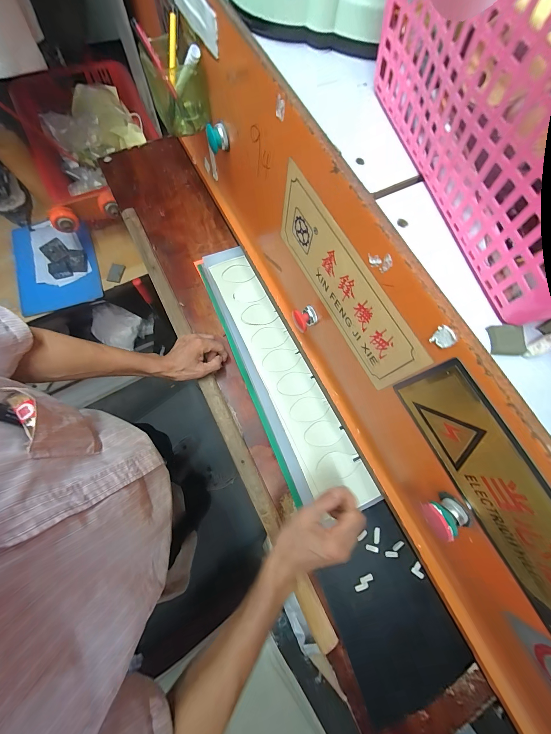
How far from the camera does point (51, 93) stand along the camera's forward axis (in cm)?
90.5

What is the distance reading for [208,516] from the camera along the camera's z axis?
1336 millimetres

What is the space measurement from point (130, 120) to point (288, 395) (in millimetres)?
1046

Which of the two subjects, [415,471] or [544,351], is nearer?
[544,351]

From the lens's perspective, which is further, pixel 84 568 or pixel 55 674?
pixel 84 568

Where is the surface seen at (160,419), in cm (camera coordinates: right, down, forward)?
(-59.9, 27.5, 145.4)

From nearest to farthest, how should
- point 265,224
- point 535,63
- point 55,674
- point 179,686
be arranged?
1. point 535,63
2. point 55,674
3. point 179,686
4. point 265,224

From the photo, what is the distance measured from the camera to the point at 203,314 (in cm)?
63.2

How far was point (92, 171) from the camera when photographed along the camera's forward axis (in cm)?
88.8

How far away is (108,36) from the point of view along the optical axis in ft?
3.316

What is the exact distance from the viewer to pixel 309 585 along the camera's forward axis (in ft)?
1.600

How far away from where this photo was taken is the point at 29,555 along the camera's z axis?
7.78 inches

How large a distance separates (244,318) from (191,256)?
0.231 metres

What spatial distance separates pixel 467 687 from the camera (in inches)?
18.67

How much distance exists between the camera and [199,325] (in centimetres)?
61.3

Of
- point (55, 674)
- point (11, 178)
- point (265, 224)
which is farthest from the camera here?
point (11, 178)

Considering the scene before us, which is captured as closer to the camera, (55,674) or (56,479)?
(55,674)

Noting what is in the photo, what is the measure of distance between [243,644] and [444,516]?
0.274 m

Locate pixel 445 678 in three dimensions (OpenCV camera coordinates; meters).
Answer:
(0.288, 0.527, 0.471)

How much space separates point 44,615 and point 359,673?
541mm

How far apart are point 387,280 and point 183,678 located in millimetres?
494

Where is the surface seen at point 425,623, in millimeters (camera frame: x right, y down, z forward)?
(264, 452, 490)

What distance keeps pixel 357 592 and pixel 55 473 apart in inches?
20.35
